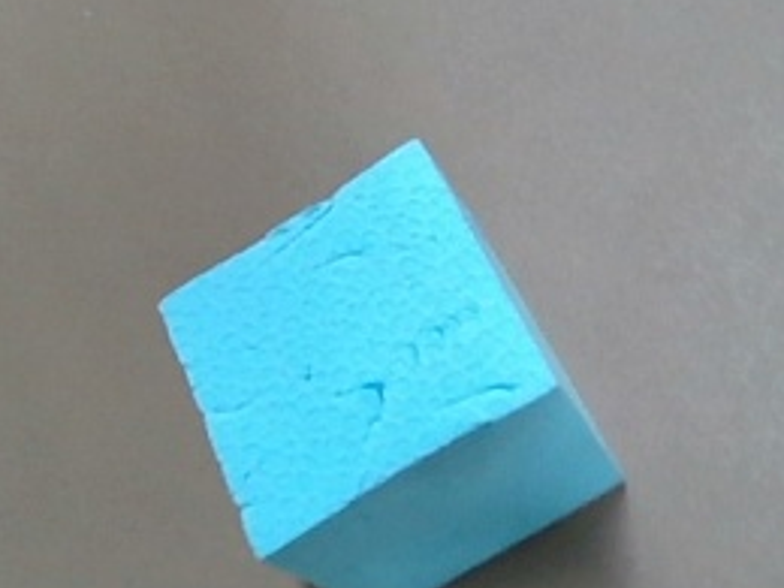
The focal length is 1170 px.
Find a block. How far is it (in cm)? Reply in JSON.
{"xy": [399, 426], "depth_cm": 20.0}
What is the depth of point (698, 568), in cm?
23.3
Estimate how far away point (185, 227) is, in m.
0.313
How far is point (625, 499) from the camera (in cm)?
24.4
